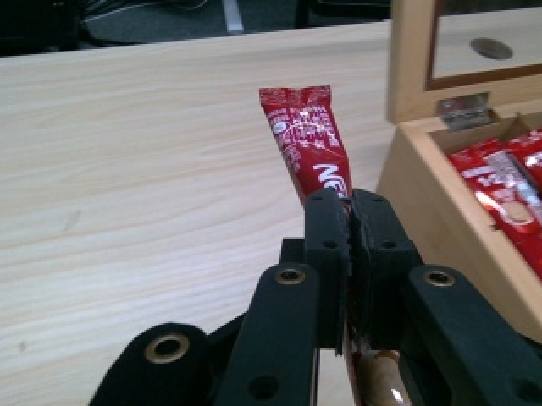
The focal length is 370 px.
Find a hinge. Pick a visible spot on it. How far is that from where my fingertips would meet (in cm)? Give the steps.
Where the fingertips would meet: at (344, 227), depth ≈ 11.4 cm
Hinge: at (464, 112), depth ≈ 22.4 cm
Ahead = object depth - fingertip depth = 22.4 - 11.4 = 11.0 cm
Right of the fingertips ≈ 8.3 cm
Down from the fingertips ≈ -6.3 cm
Straight-line distance = √(ahead² + right² + down²) = √(11.0² + 8.3² + (-6.3)²) = 15.2 cm
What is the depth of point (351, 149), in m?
0.30
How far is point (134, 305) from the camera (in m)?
0.21
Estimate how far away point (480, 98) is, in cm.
22.4
